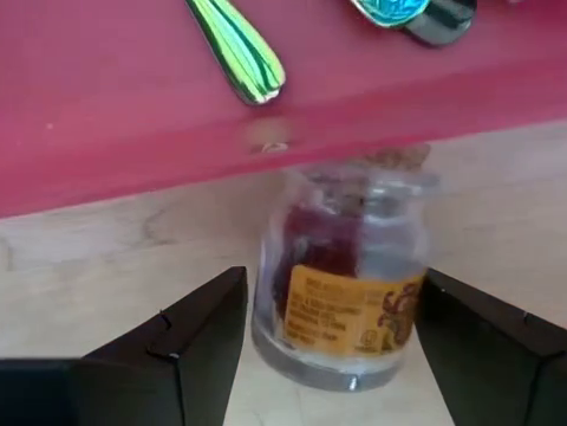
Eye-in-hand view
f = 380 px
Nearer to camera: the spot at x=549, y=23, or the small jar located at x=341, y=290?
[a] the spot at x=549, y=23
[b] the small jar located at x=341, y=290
b
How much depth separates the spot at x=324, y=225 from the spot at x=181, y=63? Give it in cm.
3.0 centimetres
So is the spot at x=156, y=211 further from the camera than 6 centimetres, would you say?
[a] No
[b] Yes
b
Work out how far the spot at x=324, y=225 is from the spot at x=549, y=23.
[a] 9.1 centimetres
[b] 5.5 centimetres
a
